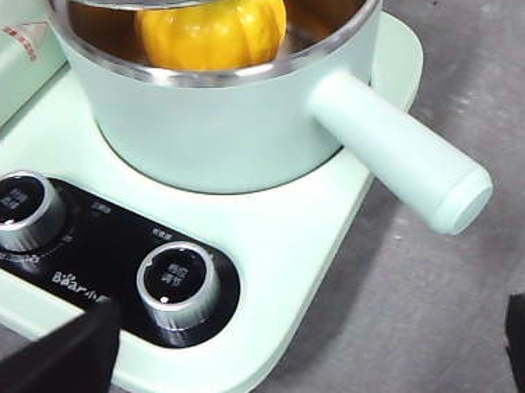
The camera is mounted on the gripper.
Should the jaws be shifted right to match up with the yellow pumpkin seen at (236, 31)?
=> No.
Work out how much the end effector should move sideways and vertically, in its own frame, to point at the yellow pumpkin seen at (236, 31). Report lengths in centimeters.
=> left 3.8; up 2.1
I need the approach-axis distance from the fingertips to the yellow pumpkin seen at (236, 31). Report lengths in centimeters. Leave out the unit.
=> 22.0
